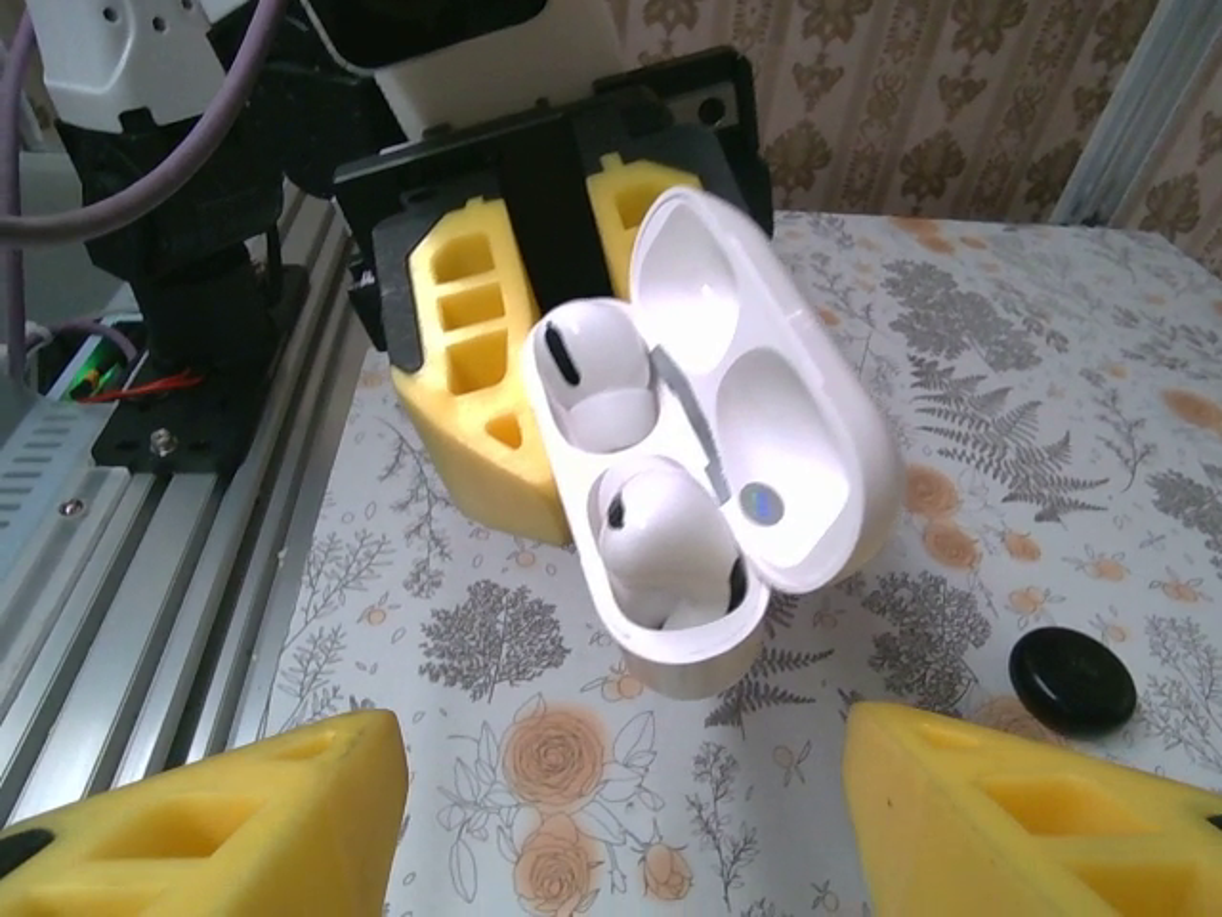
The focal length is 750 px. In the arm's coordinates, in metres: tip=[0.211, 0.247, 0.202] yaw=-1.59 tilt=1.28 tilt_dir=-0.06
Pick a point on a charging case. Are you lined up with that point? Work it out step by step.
Charging case: at (770, 419)
Where the gripper would land if it went straight down: (626, 742)
Error right in the picture ≈ 0.015 m
Error up in the picture ≈ 0.024 m
Picture right, in the arm's axes = (cos(yaw), sin(yaw)) = (cos(-1.59), sin(-1.59)) = (-0.019, -1.000)
Picture up, in the arm's axes = (-sin(yaw), cos(yaw)) = (1.000, -0.019)
Move = error right × picture right + error up × picture up = 0.015 × (-0.019, -1.000) + 0.024 × (1.000, -0.019) = (0.024, -0.015) m
New position = tip + move = (0.211, 0.247) + (0.024, -0.015) = (0.235, 0.232) m
Distance to move = √(0.024² + (-0.015)²) = 0.028 m
Lined up (within 0.02 m)? 0.028 ≥ 0.02, so no
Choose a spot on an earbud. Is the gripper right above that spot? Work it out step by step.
Earbud: at (592, 358)
Where the gripper would land if it went straight down: (626, 742)
Error right in the picture ≈ -0.007 m
Error up in the picture ≈ 0.039 m
Picture right, in the arm's axes = (cos(yaw), sin(yaw)) = (cos(-1.59), sin(-1.59)) = (-0.019, -1.000)
Picture up, in the arm's axes = (-sin(yaw), cos(yaw)) = (1.000, -0.019)
Move = error right × picture right + error up × picture up = -0.007 × (-0.019, -1.000) + 0.039 × (1.000, -0.019) = (0.039, 0.006) m
New position = tip + move = (0.211, 0.247) + (0.039, 0.006) = (0.250, 0.253) m
Distance to move = √(0.039² + 0.006²) = 0.039 m
Lined up (within 0.02 m)? 0.039 ≥ 0.02, so no
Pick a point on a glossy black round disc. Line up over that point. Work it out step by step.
Glossy black round disc: at (1072, 682)
Where the gripper would land if it went straight down: (626, 742)
Error right in the picture ≈ 0.210 m
Error up in the picture ≈ 0.117 m
Picture right, in the arm's axes = (cos(yaw), sin(yaw)) = (cos(-1.59), sin(-1.59)) = (-0.019, -1.000)
Picture up, in the arm's axes = (-sin(yaw), cos(yaw)) = (1.000, -0.019)
Move = error right × picture right + error up × picture up = 0.210 × (-0.019, -1.000) + 0.117 × (1.000, -0.019) = (0.113, -0.212) m
New position = tip + move = (0.211, 0.247) + (0.113, -0.212) = (0.324, 0.035) m
Distance to move = √(0.113² + (-0.212)²) = 0.240 m
Lined up before moving (within 0.02 m)? 0.240 ≥ 0.02, so no
